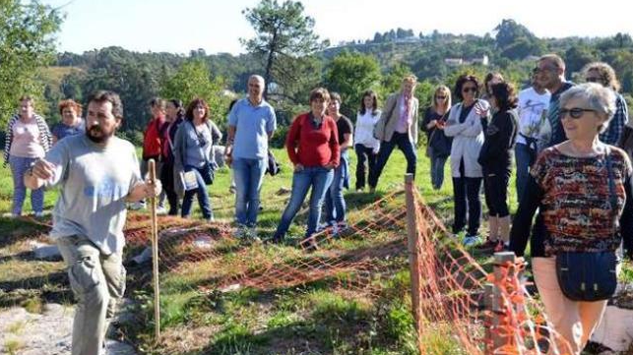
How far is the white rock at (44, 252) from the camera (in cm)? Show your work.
Opposite edges: (30, 250), (60, 253)
True size ≈ 34.7 cm
Apparent size = sqrt((60 - 30)^2 + (253 - 250)^2) = 30 px
Focal length ≈ 690 px
Distance from the camera = focal length * true size / apparent size = 690 * 34.7 / 30 = 798.1 cm
